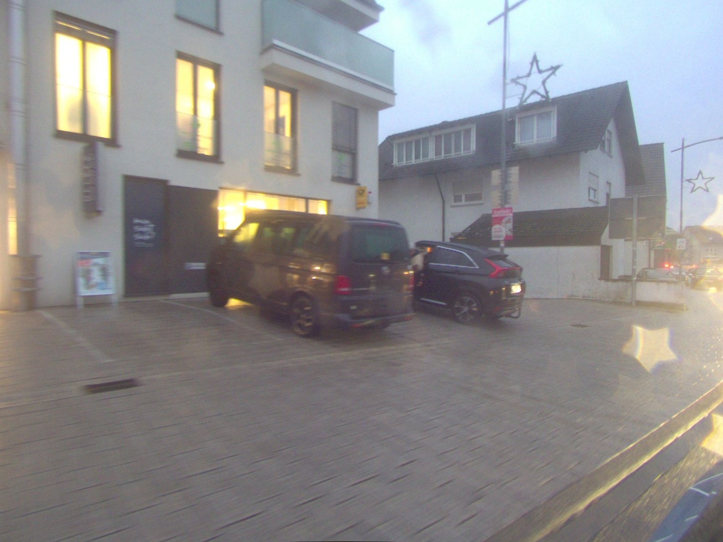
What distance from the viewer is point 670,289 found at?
16.6m

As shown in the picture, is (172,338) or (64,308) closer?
(172,338)

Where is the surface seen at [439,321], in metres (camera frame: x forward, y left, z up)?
(9.46, -1.62, -1.02)

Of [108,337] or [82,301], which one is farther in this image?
[82,301]

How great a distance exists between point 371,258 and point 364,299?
65cm

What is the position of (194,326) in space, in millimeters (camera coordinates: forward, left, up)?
(7135, 2693, -868)

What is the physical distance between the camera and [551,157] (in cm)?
2210

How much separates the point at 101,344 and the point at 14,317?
3558mm

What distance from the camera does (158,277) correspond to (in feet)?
34.6

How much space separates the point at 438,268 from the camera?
10107mm

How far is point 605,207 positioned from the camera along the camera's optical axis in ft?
65.8

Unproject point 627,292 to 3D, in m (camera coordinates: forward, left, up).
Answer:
(17.48, -10.09, -0.80)

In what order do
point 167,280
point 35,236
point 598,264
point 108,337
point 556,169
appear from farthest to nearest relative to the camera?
1. point 556,169
2. point 598,264
3. point 167,280
4. point 35,236
5. point 108,337

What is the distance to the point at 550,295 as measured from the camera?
19.2 metres

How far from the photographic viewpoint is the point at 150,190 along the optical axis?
10348 millimetres

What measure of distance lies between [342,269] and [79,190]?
6315 mm

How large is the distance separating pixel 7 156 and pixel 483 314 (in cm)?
985

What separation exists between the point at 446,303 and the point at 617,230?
11.0m

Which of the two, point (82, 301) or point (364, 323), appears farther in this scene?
point (82, 301)

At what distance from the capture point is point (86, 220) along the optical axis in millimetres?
9285

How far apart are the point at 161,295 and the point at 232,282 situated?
2713 mm

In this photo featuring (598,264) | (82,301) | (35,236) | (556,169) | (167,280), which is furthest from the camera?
(556,169)

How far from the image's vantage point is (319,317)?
22.7 ft
